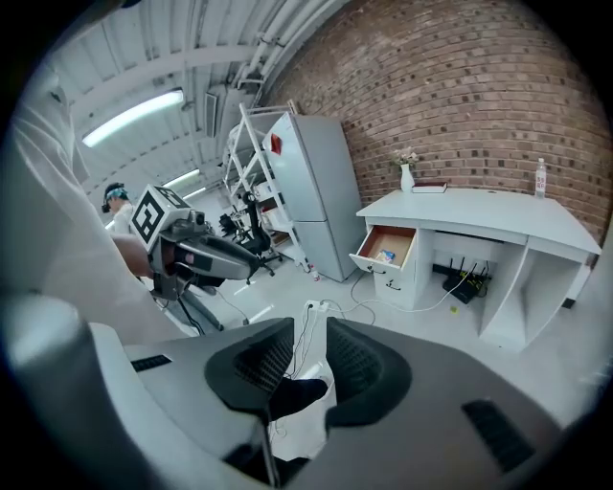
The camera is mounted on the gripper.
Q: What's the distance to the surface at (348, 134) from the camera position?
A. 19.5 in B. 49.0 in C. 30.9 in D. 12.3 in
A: B.
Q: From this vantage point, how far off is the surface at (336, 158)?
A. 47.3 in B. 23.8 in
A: A.
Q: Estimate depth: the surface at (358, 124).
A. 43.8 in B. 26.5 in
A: A.
